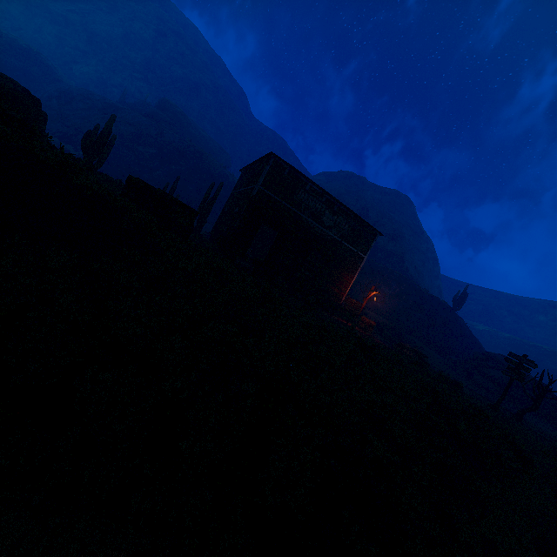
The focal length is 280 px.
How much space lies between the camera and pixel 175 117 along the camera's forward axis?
52062mm

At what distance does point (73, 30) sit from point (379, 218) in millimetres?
87119

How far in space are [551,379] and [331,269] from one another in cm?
1435

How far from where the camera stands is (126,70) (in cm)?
7075

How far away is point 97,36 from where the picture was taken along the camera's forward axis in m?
71.1

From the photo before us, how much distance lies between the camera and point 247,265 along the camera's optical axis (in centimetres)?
1458

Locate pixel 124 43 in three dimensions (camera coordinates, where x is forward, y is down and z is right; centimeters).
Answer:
(7625, -6422, -4206)

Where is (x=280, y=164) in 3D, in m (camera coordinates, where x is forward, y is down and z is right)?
(17.61, -7.18, 0.14)

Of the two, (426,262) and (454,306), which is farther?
(426,262)

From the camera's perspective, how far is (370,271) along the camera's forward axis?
126 feet

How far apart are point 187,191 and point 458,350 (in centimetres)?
4258

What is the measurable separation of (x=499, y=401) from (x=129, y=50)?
344 ft

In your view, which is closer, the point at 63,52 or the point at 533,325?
the point at 63,52

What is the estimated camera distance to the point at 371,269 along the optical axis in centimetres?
3869

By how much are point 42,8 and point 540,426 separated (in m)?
115

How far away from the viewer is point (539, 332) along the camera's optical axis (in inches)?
2852

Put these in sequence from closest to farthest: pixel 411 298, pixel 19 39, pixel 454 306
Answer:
pixel 411 298 < pixel 454 306 < pixel 19 39

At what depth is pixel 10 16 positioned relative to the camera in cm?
6078

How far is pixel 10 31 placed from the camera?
193 feet

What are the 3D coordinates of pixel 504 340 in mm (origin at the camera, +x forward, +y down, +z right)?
(59375, 13267, 48149)

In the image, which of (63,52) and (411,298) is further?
(63,52)

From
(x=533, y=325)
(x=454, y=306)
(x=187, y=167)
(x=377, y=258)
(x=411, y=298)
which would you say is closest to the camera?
(x=411, y=298)

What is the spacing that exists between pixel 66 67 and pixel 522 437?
3761 inches
